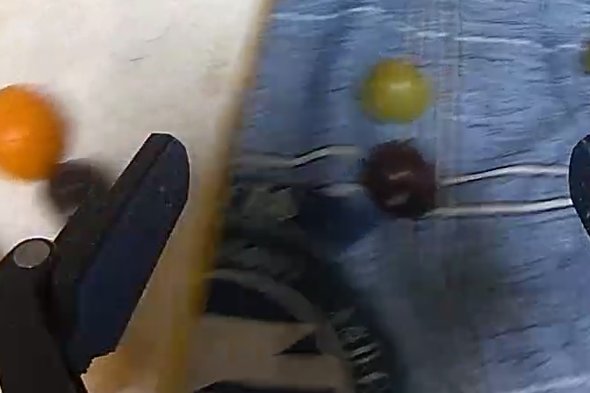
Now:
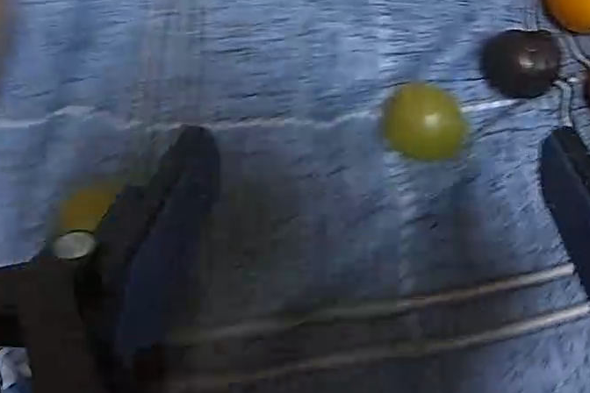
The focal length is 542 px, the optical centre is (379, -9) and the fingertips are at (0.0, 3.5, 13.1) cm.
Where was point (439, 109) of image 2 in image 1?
out of view
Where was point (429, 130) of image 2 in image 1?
out of view
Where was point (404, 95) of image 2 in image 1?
out of view
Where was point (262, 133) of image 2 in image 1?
[507, 48]
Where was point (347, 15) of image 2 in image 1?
out of view
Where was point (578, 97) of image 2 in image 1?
out of view
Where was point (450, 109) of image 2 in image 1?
out of view
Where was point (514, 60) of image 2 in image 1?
out of view
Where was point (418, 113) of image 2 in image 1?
out of view
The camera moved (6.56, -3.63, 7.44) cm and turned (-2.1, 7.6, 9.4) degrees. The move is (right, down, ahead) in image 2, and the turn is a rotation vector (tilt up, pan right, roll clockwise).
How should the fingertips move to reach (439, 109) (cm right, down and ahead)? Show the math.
In image 1: out of view, so can't triangulate
Depth by eye ≈ 16.4 cm
Right of the camera = (x − centre x) × depth ÷ focal length = (439 − 379) × 16.4 ÷ 542 = 1.8 cm
Down from the camera = (y − centre y) × depth ÷ focal length = (109 − (-9)) × 16.4 ÷ 542 = 3.6 cm
From the fingertips = (right, down, depth) − fingertips = (1.8, 3.6, 16.4) − (0.0, 3.5, 13.1) = (1.8, 0.1, 3.3) cm
Is that point where the fingertips would close? no
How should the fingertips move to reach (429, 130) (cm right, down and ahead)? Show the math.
In image 1: out of view, so can't triangulate
Depth by eye ≈ 16.1 cm
Right of the camera = (x − centre x) × depth ÷ focal length = (429 − 379) × 16.1 ÷ 542 = 1.5 cm
Down from the camera = (y − centre y) × depth ÷ focal length = (130 − (-9)) × 16.1 ÷ 542 = 4.1 cm
From the fingertips = (right, down, depth) − fingertips = (1.5, 4.1, 16.1) − (0.0, 3.5, 13.1) = (1.5, 0.6, 3.0) cm
Is that point where the fingertips would close? no
